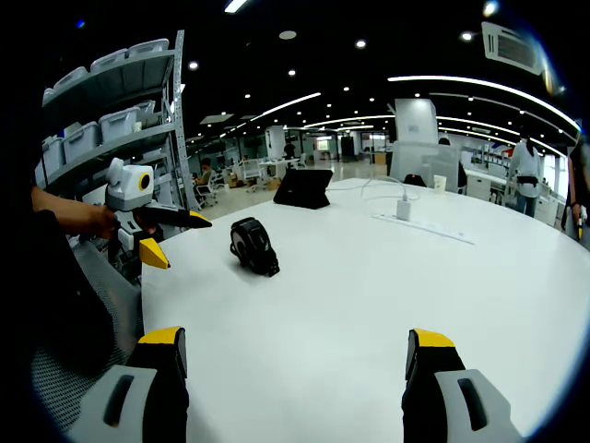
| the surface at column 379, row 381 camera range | 13 cm |
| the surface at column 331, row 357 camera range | 17 cm |
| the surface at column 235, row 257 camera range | 39 cm |
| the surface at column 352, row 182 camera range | 101 cm |
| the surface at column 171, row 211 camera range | 28 cm |
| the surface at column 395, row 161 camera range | 106 cm |
